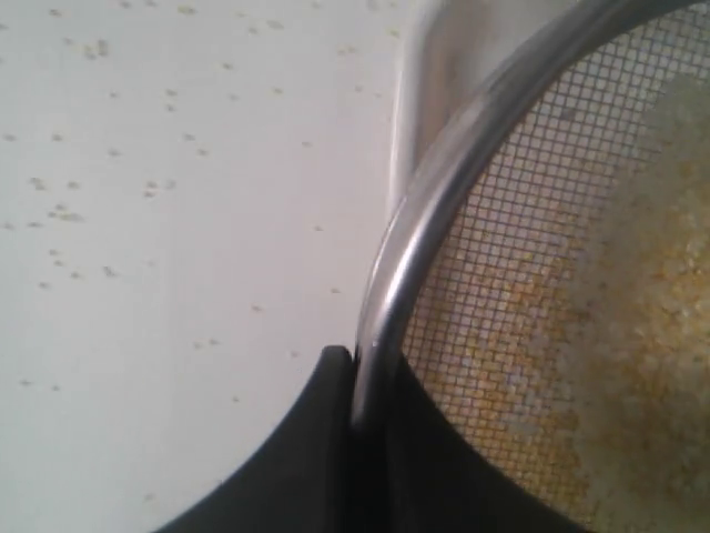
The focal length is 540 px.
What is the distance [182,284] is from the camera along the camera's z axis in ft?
0.560

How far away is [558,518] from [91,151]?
151 millimetres

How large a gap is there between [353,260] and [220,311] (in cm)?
4.6

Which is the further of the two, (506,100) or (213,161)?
(213,161)

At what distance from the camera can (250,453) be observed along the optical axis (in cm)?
18.3

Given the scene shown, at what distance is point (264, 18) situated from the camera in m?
0.164

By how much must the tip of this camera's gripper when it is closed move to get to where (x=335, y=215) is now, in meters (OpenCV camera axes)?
(-0.007, -0.040, 0.057)

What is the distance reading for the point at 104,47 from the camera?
0.516ft

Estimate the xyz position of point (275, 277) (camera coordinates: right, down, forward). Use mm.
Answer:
(-25, 11, 176)

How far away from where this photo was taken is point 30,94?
0.155 meters

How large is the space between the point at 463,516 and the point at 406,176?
0.122m

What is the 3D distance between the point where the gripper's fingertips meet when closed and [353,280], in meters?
0.064

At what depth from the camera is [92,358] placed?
0.555 feet

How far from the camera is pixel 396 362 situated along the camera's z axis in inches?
3.67

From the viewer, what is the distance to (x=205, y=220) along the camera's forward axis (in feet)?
0.555

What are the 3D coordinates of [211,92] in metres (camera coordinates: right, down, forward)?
(-0.042, -0.044, 0.164)

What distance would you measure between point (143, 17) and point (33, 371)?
11.0 cm

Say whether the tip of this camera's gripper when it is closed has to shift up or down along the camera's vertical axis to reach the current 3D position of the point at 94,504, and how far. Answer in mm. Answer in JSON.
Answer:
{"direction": "down", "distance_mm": 52}

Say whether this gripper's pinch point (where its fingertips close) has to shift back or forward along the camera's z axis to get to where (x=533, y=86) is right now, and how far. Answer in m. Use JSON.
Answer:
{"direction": "back", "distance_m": 0.033}

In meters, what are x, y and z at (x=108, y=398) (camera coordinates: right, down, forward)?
(-0.076, 0.049, 0.172)

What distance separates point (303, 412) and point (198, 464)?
0.112 meters

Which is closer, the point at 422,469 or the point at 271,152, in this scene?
the point at 422,469

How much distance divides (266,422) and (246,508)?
0.407 feet

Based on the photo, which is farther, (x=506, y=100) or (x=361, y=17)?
(x=361, y=17)

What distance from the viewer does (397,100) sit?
6.61 inches
